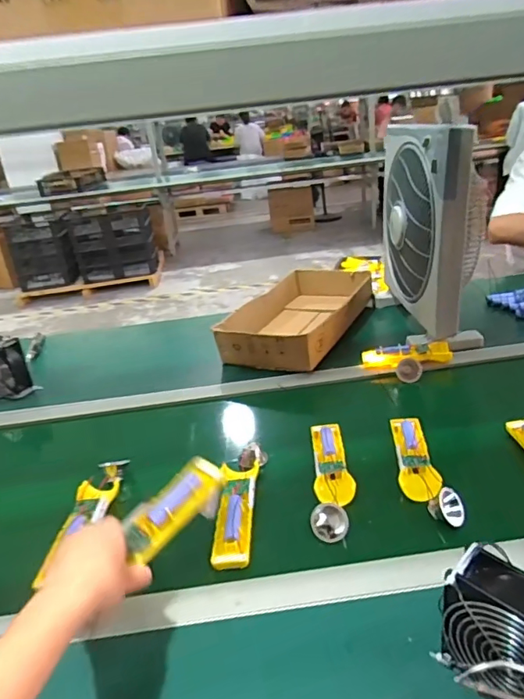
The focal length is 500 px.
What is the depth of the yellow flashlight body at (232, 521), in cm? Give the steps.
Edges: (255, 458), (243, 568)
Real size: about 14.3 cm
Size in the image = sqrt((255 - 243)^2 + (568 - 458)^2) = 111 px
Depth = focal length * real size / size in the image = 500 * 14.3 / 111 = 64.4 cm
